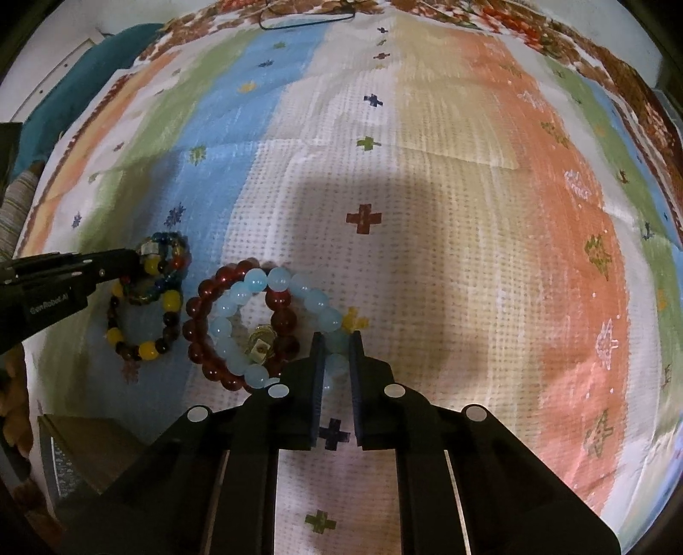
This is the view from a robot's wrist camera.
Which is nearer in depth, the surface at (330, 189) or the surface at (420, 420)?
The surface at (420, 420)

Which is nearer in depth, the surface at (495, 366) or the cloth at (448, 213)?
The surface at (495, 366)

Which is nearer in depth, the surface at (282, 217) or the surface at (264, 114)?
The surface at (282, 217)

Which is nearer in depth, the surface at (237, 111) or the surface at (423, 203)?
The surface at (423, 203)

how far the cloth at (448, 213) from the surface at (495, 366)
9.0 cm

